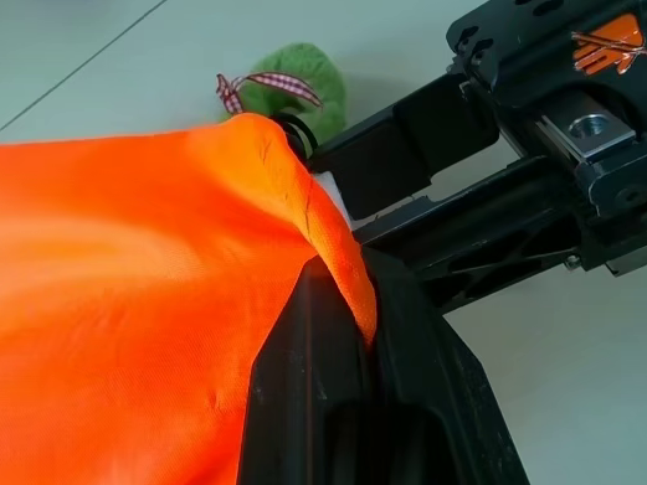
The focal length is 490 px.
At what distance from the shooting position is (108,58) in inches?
11.03

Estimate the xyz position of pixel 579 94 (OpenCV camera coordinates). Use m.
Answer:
(0.053, -0.030, 0.101)

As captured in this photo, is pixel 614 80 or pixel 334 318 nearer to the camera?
pixel 334 318

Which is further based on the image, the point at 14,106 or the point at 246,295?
the point at 14,106

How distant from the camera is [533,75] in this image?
104 mm

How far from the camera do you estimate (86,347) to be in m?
0.12

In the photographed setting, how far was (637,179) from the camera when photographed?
93 mm

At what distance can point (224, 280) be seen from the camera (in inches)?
4.48

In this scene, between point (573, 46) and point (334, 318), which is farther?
point (573, 46)

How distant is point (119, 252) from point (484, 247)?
8.6 cm

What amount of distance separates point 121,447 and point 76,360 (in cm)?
2.7

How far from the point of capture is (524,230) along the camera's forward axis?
10.5 cm

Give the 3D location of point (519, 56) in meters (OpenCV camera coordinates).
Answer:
(0.042, -0.040, 0.105)

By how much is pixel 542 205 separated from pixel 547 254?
0.01 m

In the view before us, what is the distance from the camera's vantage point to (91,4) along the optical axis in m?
0.33

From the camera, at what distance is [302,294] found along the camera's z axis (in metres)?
0.07
